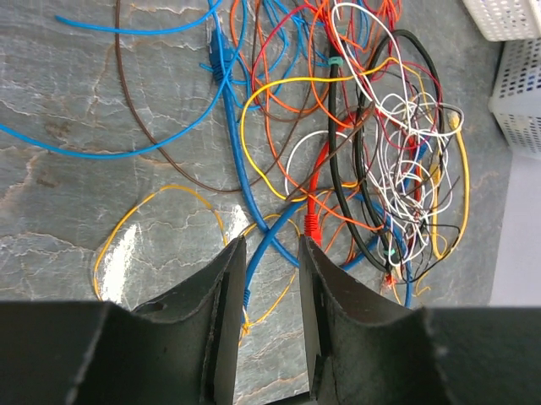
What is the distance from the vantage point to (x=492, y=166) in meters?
0.631

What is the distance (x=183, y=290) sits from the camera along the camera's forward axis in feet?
0.283

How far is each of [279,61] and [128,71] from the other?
118 mm

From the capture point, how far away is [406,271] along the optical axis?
1.335 ft

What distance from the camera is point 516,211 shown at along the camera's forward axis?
0.719 meters

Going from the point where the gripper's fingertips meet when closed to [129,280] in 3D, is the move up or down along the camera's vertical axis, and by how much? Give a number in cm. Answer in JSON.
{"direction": "down", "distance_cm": 2.8}

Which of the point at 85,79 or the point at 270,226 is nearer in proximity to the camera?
the point at 85,79

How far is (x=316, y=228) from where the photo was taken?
27.6cm

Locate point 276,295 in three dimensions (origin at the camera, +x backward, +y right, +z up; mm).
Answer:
(-282, 1, -79)

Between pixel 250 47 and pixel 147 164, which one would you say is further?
pixel 250 47

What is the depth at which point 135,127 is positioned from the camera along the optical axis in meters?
0.194

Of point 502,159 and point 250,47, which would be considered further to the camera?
point 502,159

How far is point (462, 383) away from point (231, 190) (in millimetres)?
221

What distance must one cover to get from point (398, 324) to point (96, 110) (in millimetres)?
193

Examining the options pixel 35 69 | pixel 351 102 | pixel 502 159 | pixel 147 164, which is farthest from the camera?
pixel 502 159

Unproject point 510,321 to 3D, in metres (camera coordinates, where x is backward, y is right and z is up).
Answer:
(-0.032, 0.023, -0.011)

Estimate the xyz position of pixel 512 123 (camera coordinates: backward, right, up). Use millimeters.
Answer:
(-588, 426, 144)

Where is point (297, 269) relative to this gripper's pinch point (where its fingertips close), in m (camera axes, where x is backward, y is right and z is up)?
(-0.146, 0.022, -0.040)

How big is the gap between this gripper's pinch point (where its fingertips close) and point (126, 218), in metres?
0.099

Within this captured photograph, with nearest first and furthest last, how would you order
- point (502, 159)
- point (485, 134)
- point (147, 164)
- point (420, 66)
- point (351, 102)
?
point (147, 164)
point (351, 102)
point (420, 66)
point (485, 134)
point (502, 159)

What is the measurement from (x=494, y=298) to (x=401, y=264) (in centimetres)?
49.6

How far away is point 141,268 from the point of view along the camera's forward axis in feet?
0.670

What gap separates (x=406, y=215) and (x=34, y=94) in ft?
1.234

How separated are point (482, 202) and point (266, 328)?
52.7cm

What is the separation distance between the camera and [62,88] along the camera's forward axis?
16.9 centimetres

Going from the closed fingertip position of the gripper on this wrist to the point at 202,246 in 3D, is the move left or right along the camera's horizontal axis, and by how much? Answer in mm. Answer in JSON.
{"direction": "left", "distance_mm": 49}

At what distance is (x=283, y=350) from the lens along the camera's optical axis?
0.294m
